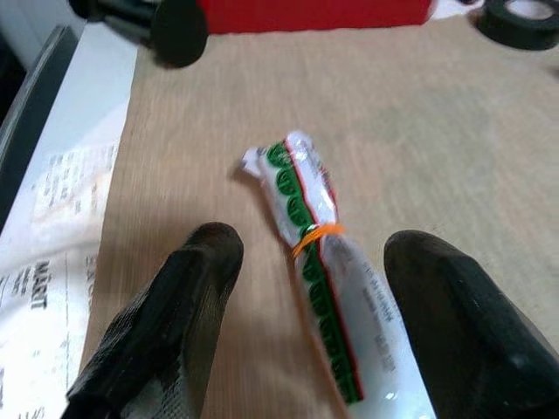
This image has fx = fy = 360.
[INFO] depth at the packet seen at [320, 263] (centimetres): 14.9
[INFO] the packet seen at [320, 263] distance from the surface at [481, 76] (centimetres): 21.9
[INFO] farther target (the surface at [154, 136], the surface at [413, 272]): surface at [154, 136]
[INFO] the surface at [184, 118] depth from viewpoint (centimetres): 23.7
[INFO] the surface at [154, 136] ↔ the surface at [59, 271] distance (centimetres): 9.8
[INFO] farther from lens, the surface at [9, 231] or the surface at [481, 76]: surface at [481, 76]
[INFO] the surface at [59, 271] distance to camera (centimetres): 16.7
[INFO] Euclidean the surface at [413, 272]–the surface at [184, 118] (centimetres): 19.5
